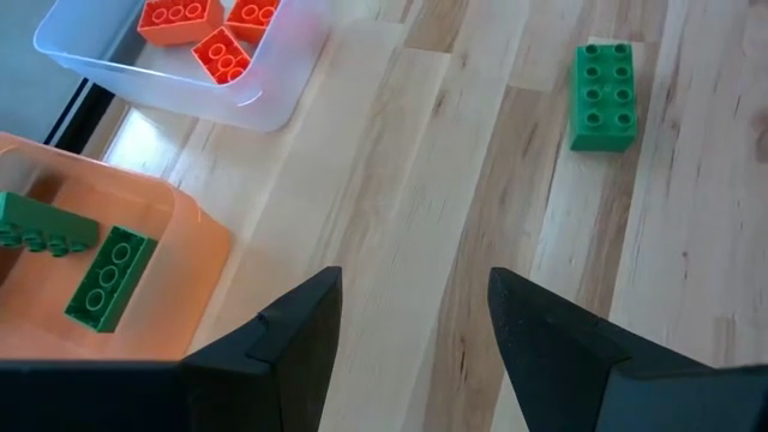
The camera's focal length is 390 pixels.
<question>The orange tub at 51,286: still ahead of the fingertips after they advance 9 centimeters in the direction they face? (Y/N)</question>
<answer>Y</answer>
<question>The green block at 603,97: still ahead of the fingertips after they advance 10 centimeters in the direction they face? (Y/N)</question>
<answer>Y</answer>
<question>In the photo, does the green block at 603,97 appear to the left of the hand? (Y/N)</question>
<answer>N</answer>
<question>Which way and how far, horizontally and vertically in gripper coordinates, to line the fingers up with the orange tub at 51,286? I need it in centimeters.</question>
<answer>The sideways and vertical offset from the gripper's axis to the orange tub at 51,286 is 25.4 centimeters left and 8.5 centimeters down.</answer>
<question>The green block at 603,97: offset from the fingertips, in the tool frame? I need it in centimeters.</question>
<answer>The gripper should go 11.5 centimeters right, 4.5 centimeters up and 13.9 centimeters forward.</answer>
